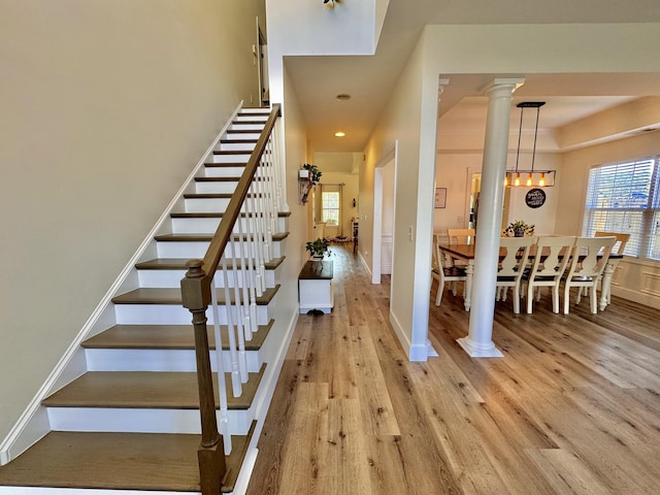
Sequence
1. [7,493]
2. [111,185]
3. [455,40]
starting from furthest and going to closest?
[455,40], [111,185], [7,493]

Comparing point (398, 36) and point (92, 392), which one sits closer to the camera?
point (92, 392)

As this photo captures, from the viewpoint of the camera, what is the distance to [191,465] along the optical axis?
3.94 ft

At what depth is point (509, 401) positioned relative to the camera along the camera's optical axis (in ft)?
6.27

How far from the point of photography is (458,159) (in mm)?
5488

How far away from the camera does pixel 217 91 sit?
3307 mm

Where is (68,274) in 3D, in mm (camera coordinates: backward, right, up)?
(-1482, -1403, -147)

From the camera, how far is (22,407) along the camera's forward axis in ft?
4.12

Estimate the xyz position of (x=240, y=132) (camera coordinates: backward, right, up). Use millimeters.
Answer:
(-3473, -1122, 1446)

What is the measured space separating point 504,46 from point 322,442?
3020mm

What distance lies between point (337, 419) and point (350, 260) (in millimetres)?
5645

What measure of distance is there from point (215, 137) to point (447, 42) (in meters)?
2.51

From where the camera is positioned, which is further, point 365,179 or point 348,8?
point 365,179

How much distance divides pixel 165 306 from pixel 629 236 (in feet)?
19.5

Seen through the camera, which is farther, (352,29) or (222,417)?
(352,29)

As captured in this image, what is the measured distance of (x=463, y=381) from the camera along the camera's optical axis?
7.02 ft

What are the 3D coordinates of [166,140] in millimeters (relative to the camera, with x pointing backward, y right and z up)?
(-2342, -1386, 905)

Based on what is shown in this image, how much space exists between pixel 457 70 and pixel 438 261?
2.38 m

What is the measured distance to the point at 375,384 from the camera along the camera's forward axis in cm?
209

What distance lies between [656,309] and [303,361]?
4773mm

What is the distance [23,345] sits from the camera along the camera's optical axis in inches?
49.6

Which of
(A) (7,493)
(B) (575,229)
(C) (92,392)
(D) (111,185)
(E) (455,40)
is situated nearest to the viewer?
(A) (7,493)

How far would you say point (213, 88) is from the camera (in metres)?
3.22
